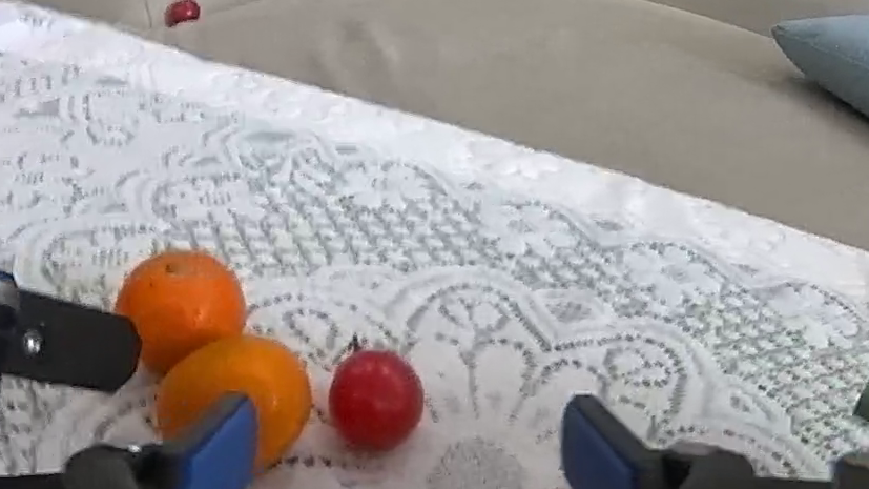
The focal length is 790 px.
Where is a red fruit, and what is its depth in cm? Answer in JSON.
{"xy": [373, 389], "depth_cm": 23.4}
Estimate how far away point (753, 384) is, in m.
0.29
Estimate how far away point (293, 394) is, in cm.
21.5
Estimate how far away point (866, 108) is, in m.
0.63
